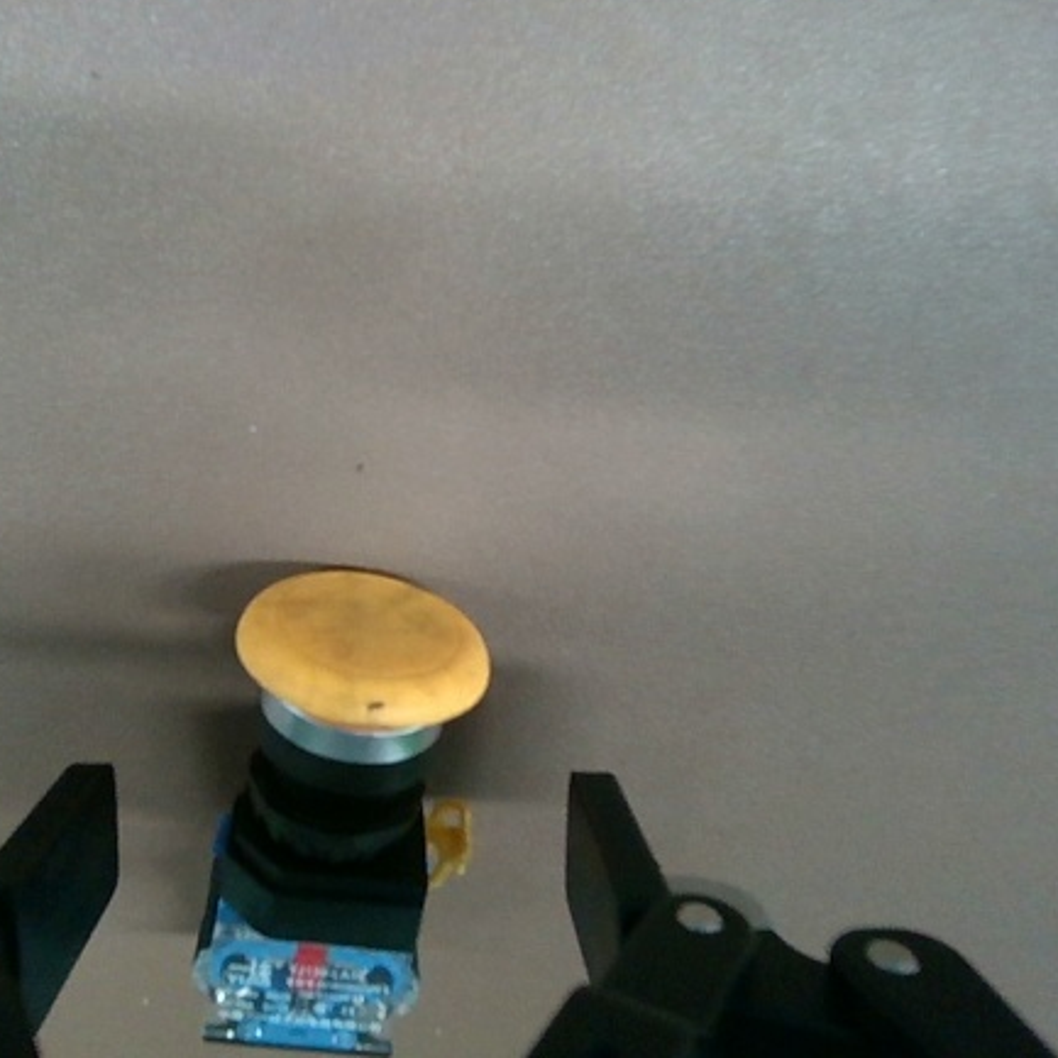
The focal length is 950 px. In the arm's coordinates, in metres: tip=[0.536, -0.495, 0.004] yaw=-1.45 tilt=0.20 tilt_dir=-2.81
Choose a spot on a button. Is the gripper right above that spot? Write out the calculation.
Button: pixel (348, 824)
Where the gripper would land: (341, 840)
Error right in the picture ~ 0.002 m
Error up in the picture ~ 0.017 m
Picture right, in the arm's axes = (cos(yaw), sin(yaw)) = (cos(-1.45), sin(-1.45)) = (0.121, -0.993)
Picture up, in the arm's axes = (-sin(yaw), cos(yaw)) = (0.993, 0.121)
Move = error right * picture right + error up * picture up = 0.002 * (0.121, -0.993) + 0.017 * (0.993, 0.121) = (0.017, 0.000) m
New position = tip + move = (0.536, -0.495) + (0.017, 0.000) = (0.553, -0.495) m
Distance to move = sqrt(0.017**2 + 0.000**2) = 0.017 m
Lined up (within 0.02 m)? 0.017 < 0.02, so yes
